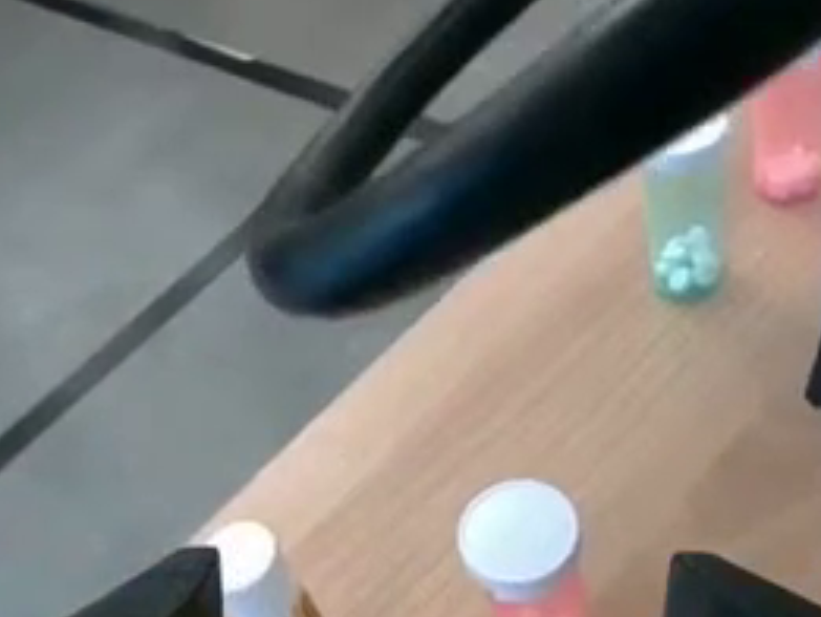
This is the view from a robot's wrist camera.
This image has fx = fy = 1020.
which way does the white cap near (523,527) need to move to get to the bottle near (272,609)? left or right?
left
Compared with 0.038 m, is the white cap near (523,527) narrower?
yes
